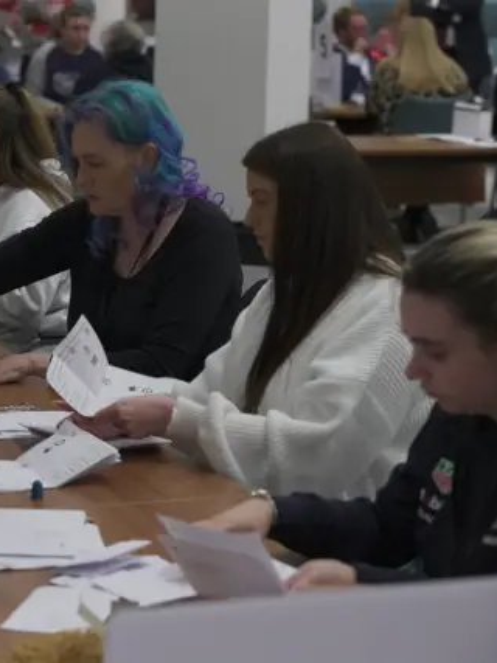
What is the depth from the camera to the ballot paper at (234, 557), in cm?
251.2
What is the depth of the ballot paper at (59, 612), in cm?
297.1
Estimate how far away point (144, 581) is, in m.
3.094
